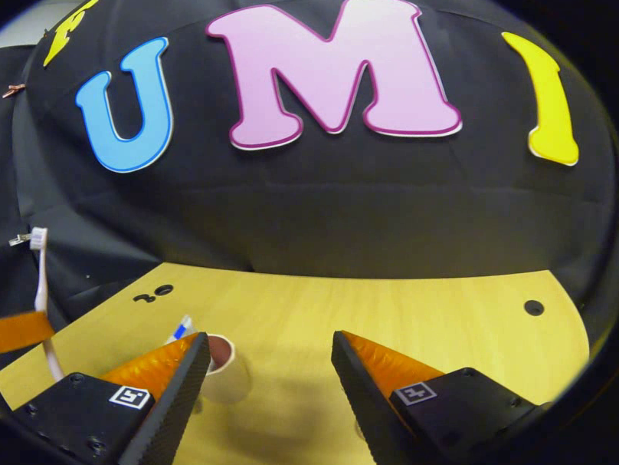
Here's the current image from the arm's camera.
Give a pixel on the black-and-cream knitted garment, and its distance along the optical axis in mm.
no black-and-cream knitted garment in this image

